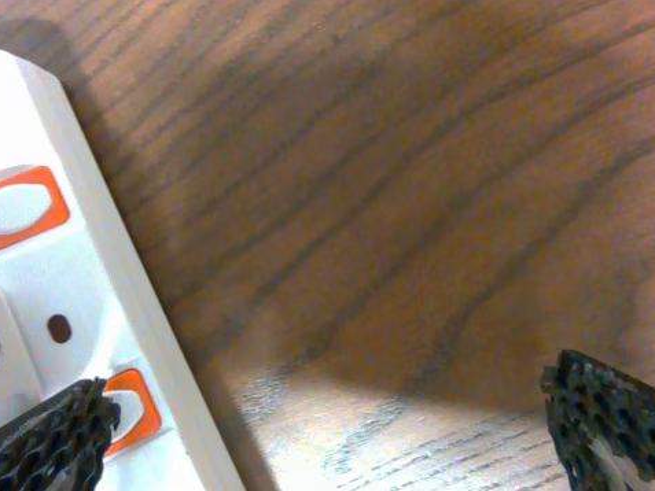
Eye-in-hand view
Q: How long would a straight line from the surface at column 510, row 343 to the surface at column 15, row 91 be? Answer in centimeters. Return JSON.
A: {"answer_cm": 13.4}
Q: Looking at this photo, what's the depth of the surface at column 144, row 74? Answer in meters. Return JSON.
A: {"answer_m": 0.122}
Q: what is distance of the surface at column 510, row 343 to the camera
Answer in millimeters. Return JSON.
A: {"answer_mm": 106}
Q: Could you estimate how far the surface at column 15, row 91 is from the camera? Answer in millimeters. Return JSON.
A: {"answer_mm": 105}
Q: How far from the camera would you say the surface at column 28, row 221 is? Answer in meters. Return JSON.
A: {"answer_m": 0.101}
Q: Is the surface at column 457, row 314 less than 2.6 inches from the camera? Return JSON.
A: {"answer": false}
